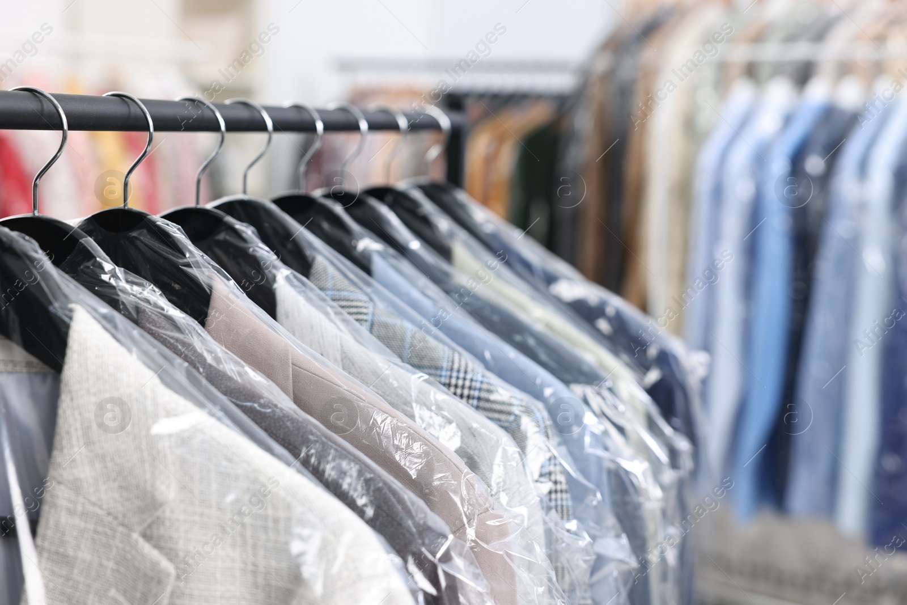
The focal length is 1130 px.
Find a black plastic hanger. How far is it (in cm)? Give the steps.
Location: (149, 243)
Edge pixels: (106, 94), (202, 323)
Apparent size = √((202 − 106)² + (323 − 94)²) = 248 px
Physical size ≈ 21.2 cm
Depth = focal length × physical size ÷ apparent size = 1130 × 21.2 ÷ 248 = 96.6 cm
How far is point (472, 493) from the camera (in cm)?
88.4
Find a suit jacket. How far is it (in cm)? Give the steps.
Location: (422, 406)
Edge pixels: (276, 290), (542, 513)
Apparent size = √((542 − 276)² + (513 − 290)²) = 347 px
Physical size ≈ 29.4 cm
Depth = focal length × physical size ÷ apparent size = 1130 × 29.4 ÷ 347 = 95.7 cm
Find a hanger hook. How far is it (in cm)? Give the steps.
Location: (59, 149)
Edge pixels: (36, 215), (49, 92)
Apparent size = √((49 − 36)² + (215 − 92)²) = 124 px
Physical size ≈ 10.1 cm
Depth = focal length × physical size ÷ apparent size = 1130 × 10.1 ÷ 124 = 92.0 cm
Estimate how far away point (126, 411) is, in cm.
81.0
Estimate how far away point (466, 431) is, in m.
0.953
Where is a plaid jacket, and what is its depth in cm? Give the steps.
Location: (457, 380)
Edge pixels: (314, 262), (571, 507)
Apparent size = √((571 − 314)² + (507 − 262)²) = 355 px
Physical size ≈ 32.3 cm
Depth = focal length × physical size ÷ apparent size = 1130 × 32.3 ÷ 355 = 102.8 cm
